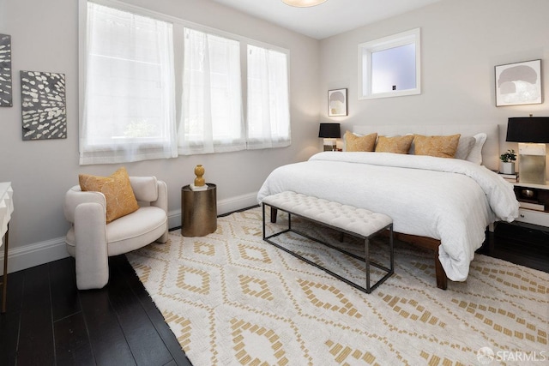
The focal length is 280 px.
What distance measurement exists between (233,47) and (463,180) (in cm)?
302

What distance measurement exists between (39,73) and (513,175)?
4684 millimetres

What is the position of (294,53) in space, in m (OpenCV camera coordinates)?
(0.33, -2.10, 4.51)

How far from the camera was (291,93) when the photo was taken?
179 inches

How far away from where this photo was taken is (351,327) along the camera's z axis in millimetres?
1585

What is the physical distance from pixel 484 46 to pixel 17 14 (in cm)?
464

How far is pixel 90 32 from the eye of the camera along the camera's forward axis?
8.18 feet

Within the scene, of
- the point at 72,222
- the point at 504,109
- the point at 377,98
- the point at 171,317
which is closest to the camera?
the point at 171,317

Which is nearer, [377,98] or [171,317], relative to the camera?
[171,317]

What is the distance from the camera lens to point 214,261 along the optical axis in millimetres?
2416

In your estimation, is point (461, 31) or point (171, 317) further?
point (461, 31)

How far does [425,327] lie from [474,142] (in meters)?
2.55

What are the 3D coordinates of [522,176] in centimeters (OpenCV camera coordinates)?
(262, -7, 293)

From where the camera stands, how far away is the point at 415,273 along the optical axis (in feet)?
7.10

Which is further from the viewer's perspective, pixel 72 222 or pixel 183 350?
pixel 72 222

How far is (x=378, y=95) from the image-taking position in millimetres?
4293

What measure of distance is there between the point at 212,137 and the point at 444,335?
293 centimetres

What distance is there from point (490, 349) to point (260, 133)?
3.35 metres

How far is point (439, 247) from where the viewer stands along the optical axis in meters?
1.90

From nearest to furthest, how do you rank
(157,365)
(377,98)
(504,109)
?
(157,365)
(504,109)
(377,98)

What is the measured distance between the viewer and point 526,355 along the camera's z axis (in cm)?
137

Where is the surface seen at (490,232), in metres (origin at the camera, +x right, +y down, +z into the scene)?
(2.28, 0.53, 2.94)

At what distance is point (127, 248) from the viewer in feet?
6.95
